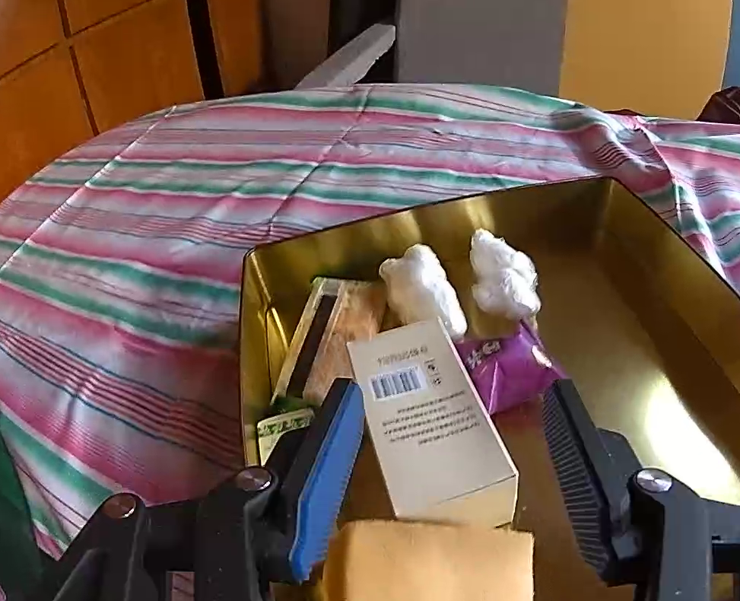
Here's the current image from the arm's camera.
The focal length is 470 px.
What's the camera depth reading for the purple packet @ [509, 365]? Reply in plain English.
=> Roughly 23.3cm from the viewpoint.
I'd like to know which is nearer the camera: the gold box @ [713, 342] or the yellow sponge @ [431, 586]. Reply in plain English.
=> The yellow sponge is nearer the lens.
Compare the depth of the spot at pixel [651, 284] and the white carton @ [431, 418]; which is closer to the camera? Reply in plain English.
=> The nearer one is the white carton @ [431, 418].
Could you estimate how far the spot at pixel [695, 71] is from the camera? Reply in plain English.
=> It's about 73.3cm away.
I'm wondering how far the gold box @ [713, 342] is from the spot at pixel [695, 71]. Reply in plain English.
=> Close to 85.7cm.
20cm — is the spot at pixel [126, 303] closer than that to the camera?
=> No.
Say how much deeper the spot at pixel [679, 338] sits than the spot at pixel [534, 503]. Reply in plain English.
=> Depth difference is 4.8cm.
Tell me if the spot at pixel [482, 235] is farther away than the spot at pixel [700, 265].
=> Yes.
